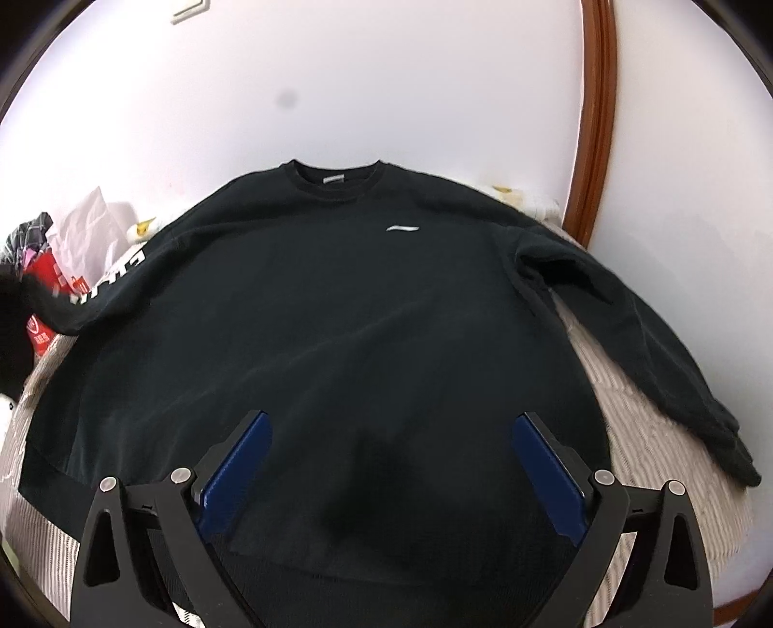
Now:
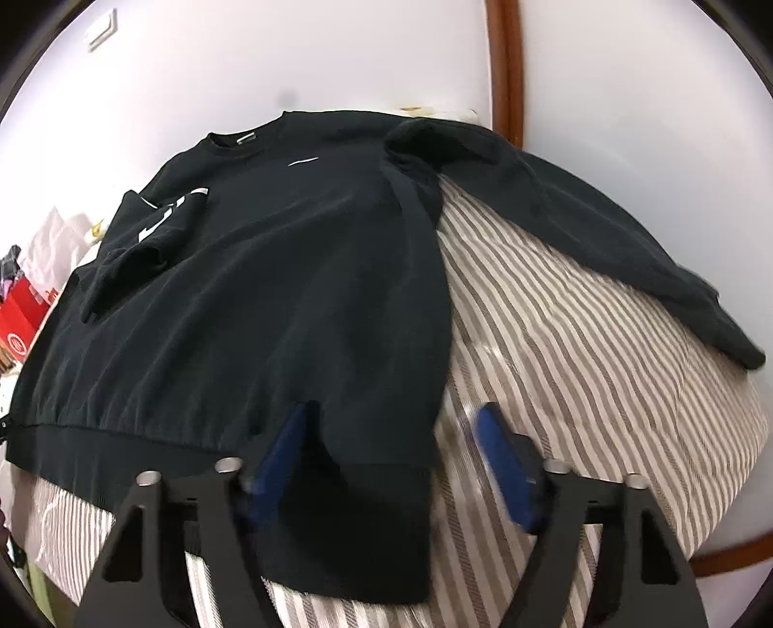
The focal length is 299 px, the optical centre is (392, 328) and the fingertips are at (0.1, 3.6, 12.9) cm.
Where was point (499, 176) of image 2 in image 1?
[615, 319]
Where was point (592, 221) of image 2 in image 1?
[672, 370]
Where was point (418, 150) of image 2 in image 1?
[544, 269]
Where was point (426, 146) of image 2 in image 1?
[556, 269]
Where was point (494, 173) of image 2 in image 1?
[610, 314]
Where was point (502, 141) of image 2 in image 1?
[619, 283]
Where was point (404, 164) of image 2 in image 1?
[531, 280]
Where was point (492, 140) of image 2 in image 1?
[616, 283]
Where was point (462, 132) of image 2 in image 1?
[594, 270]
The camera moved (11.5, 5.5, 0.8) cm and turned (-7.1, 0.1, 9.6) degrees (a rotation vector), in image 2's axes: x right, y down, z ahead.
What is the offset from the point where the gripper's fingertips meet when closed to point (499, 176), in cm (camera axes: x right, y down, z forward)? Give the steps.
Match in image 1: (615, 319)
Lens distortion: too large to triangulate
Depth by eye ≈ 22.3 cm
Right of the camera ≈ 9.3 cm
Down from the camera ≈ -13.2 cm
From the fingertips = (right, down, depth) - fingertips = (9.3, -13.2, 22.3) - (0.1, 3.6, 12.9) = (9.2, -16.8, 9.4) cm
If I closed now, would that point be between the fingertips? no
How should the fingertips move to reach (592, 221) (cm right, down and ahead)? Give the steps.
Match in image 1: (672, 370)
Lens distortion: too large to triangulate
Depth by eye ≈ 18.5 cm
Right of the camera ≈ 15.7 cm
Down from the camera ≈ -8.4 cm
From the fingertips = (right, down, depth) - fingertips = (15.7, -8.4, 18.5) - (0.1, 3.6, 12.9) = (15.6, -12.0, 5.6) cm
If I closed now, would that point be between the fingertips? no
